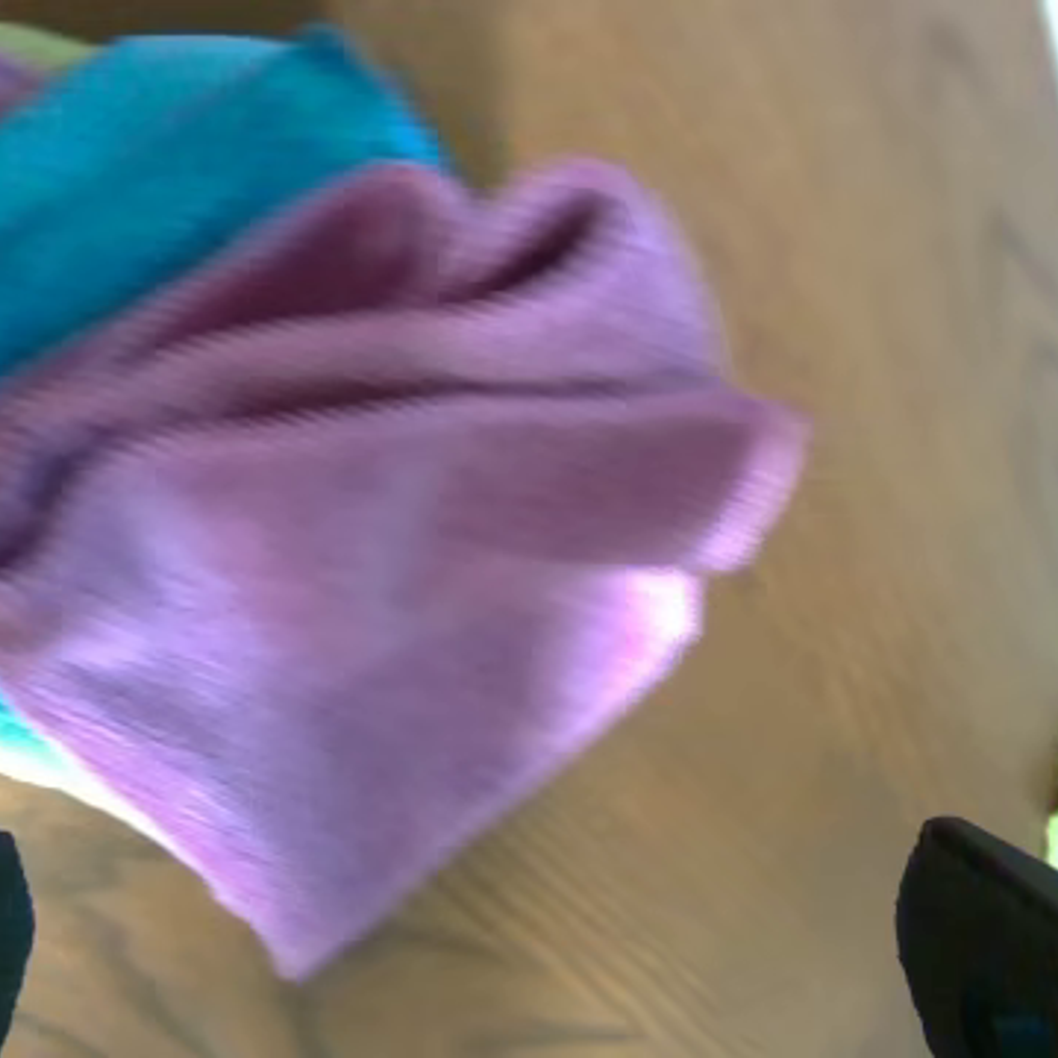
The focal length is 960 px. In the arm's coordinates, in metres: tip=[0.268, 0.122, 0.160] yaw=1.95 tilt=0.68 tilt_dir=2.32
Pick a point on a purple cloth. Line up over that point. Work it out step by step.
Purple cloth: at (304, 542)
Where the gripper would land: (170, 664)
Gap right in the image ≈ 0.019 m
Gap up in the image ≈ 0.018 m
Image right, in the arm's axes = (cos(yaw), sin(yaw)) = (cos(1.95), sin(1.95)) = (-0.370, 0.929)
Image up, in the arm's axes = (-sin(yaw), cos(yaw)) = (-0.929, -0.370)
Move = gap right · image right + gap up · image up = 0.019 · (-0.370, 0.929) + 0.018 · (-0.929, -0.370) = (-0.024, 0.011) m
Goal = tip + move = (0.268, 0.122) + (-0.024, 0.011) = (0.244, 0.133) m
Distance to move = √((-0.024)² + 0.011²) = 0.026 m
Lined up already (within 0.02 m)? 0.026 ≥ 0.02, so no
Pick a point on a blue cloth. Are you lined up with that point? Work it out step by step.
Blue cloth: at (192, 130)
Where the gripper would land: (170, 664)
Gap right in the image ≈ 0.015 m
Gap up in the image ≈ 0.082 m
Image right, in the arm's axes = (cos(yaw), sin(yaw)) = (cos(1.95), sin(1.95)) = (-0.370, 0.929)
Image up, in the arm's axes = (-sin(yaw), cos(yaw)) = (-0.929, -0.370)
Move = gap right · image right + gap up · image up = 0.015 · (-0.370, 0.929) + 0.082 · (-0.929, -0.370) = (-0.082, -0.016) m
Goal = tip + move = (0.268, 0.122) + (-0.082, -0.016) = (0.186, 0.106) m
Distance to move = √((-0.082)² + (-0.016)²) = 0.084 m
Lined up (within 0.02 m)? 0.084 ≥ 0.02, so no
